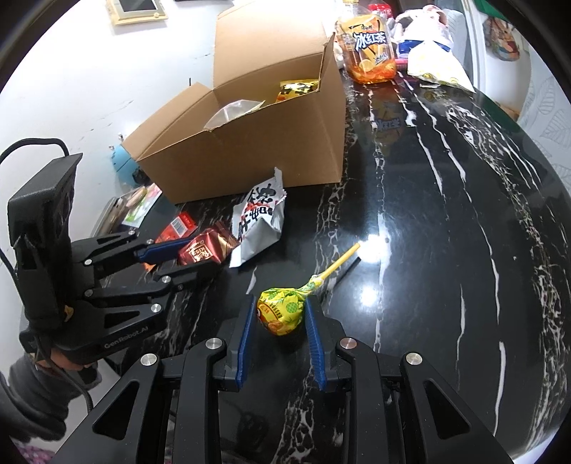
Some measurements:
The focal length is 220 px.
point (423,279) distance from viewpoint: 0.117 m
est. distance point (334,213) to point (423,279): 0.087 m
camera range to point (373,260): 0.138 m
depth at point (130,129): 0.400 m
point (343,409) or point (195,290) in front: point (343,409)
point (463,176) distance to camera: 0.141 m
